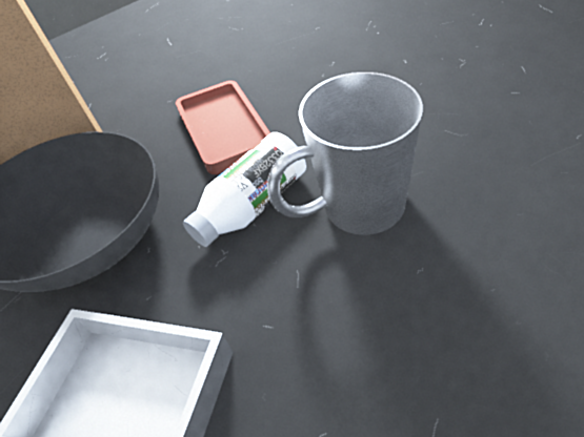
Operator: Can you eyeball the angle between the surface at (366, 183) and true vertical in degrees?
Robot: 5
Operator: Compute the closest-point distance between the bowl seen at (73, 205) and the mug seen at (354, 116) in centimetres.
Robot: 10.5
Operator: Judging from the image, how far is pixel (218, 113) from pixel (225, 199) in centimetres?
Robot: 18.6
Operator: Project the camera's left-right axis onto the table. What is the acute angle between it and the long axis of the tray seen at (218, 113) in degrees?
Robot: 66
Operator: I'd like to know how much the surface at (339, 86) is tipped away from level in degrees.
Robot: 86
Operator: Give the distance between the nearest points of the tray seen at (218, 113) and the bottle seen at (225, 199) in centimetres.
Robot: 1.6
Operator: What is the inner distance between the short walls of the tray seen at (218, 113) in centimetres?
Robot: 12.4
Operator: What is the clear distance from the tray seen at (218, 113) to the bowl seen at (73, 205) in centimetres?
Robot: 5.3
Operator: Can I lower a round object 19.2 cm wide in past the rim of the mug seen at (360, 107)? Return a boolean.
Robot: False
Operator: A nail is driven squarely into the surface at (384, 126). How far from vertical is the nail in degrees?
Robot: 85
